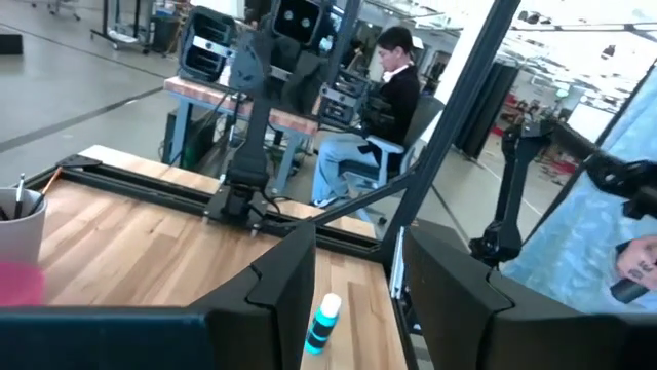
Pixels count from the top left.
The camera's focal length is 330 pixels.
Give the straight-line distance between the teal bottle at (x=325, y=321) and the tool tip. 41.9 centimetres.
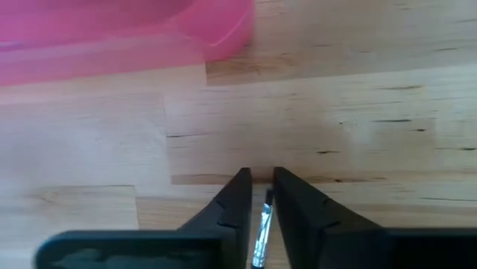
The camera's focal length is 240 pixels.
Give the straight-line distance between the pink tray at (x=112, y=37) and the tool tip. 9.9 centimetres.
